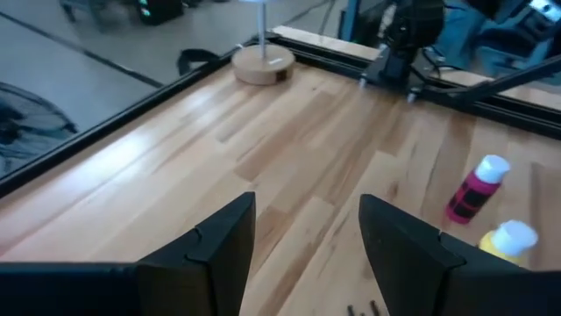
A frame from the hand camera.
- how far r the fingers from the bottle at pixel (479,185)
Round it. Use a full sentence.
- The distance from the fingertips to the bottle at pixel (479,185) is 31 cm.
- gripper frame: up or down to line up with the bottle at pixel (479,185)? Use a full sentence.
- In the tool frame, pointing straight at the bottle at pixel (479,185) requires the gripper to move down.
